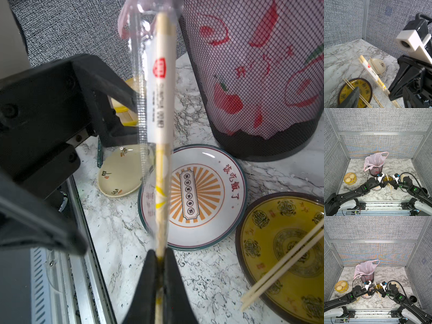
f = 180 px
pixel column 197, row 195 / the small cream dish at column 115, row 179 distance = 21 centimetres
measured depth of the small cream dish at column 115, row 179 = 45 centimetres
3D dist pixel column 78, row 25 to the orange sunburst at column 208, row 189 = 63 centimetres
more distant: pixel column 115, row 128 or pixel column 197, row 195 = pixel column 197, row 195
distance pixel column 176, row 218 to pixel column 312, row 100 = 26 centimetres
